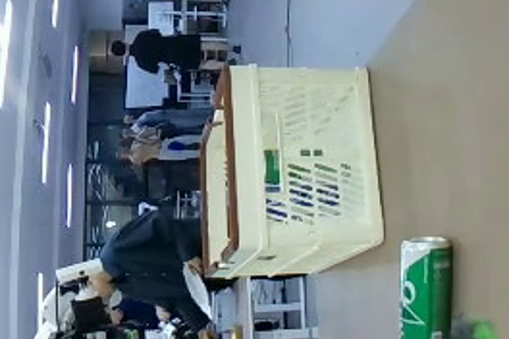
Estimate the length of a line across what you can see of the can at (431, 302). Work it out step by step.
Real size ≈ 5.1 cm
Endpoints: (400, 302), (452, 302)
Size in pixels = 452 - 400 = 52 px
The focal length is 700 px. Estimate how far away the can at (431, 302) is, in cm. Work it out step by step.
Depth = focal length × real size / size in pixels = 700 × 5.1 / 52 = 68.7 cm
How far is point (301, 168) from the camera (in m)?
0.83
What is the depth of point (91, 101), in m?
4.80
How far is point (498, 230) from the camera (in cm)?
57.6
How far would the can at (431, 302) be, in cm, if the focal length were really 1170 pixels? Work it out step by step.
Depth = focal length × real size / size in pixels = 1170 × 5.1 / 52 = 114.8 cm
